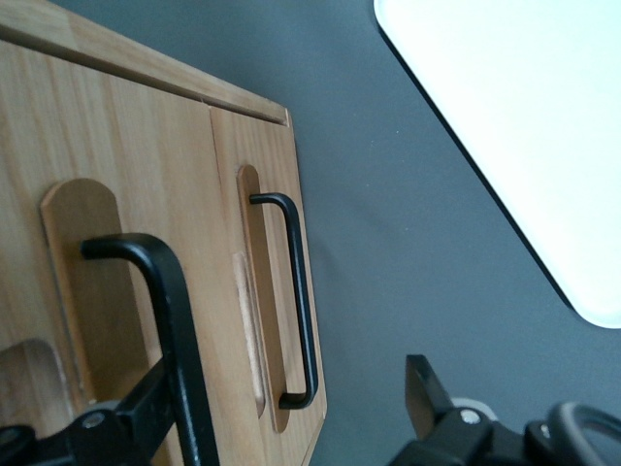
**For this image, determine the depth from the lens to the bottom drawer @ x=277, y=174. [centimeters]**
33.0 centimeters

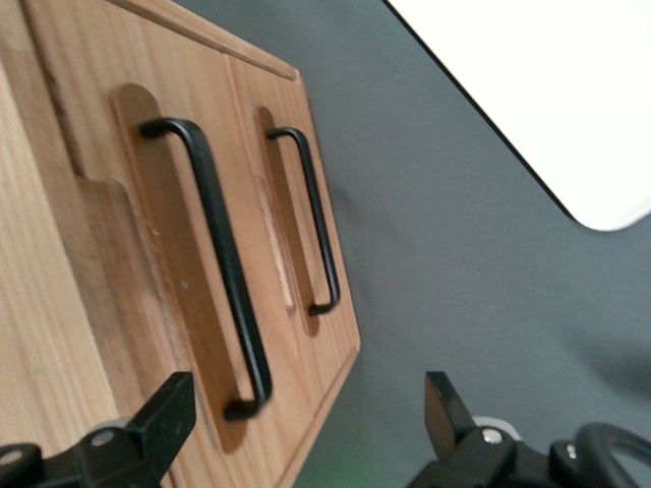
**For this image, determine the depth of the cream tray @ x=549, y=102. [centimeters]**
37.3 centimeters

